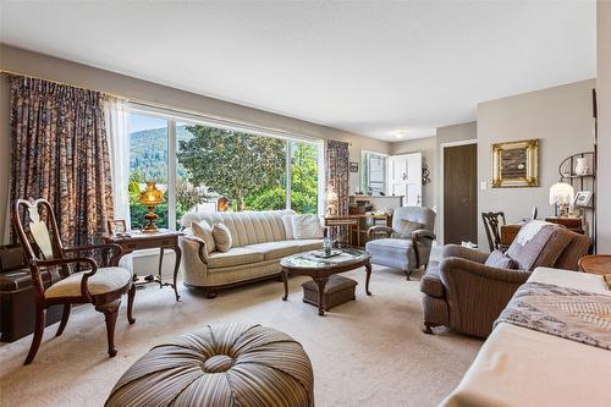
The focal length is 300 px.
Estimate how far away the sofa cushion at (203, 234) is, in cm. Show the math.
Edges: (200, 220), (208, 253)
Real span ≈ 39.3 cm
Apparent span = √((208 - 200)² + (253 - 220)²) = 34 px
Distance from the camera = focal length · real span / apparent span = 300 · 39.3 / 34 = 346.8 cm
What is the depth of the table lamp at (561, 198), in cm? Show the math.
Edges: (561, 181), (561, 216)
Real span ≈ 38.2 cm
Apparent span = 216 - 181 = 35 px
Distance from the camera = focal length · real span / apparent span = 300 · 38.2 / 35 = 327.4 cm
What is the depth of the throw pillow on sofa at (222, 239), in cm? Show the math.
Edges: (218, 222), (226, 252)
Real span ≈ 35.6 cm
Apparent span = √((226 - 218)² + (252 - 222)²) = 31 px
Distance from the camera = focal length · real span / apparent span = 300 · 35.6 / 31 = 344.5 cm
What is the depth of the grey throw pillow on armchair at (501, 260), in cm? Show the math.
Edges: (486, 259), (513, 265)
Real span ≈ 22.2 cm
Apparent span = √((513 - 486)² + (265 - 259)²) = 28 px
Distance from the camera = focal length · real span / apparent span = 300 · 22.2 / 28 = 237.9 cm
